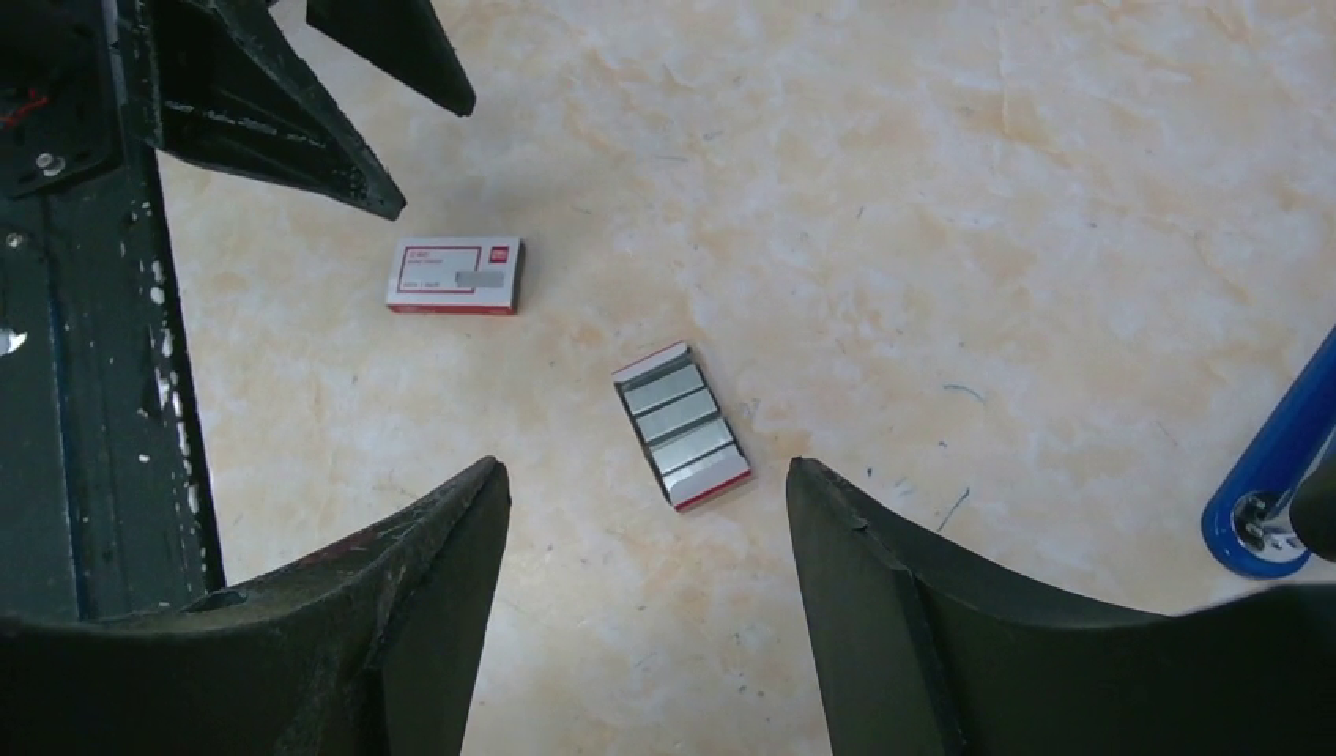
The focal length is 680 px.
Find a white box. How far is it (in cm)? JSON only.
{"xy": [452, 271], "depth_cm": 35.1}
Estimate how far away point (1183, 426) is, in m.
0.297
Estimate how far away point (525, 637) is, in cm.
30.4
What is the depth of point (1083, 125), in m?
0.346
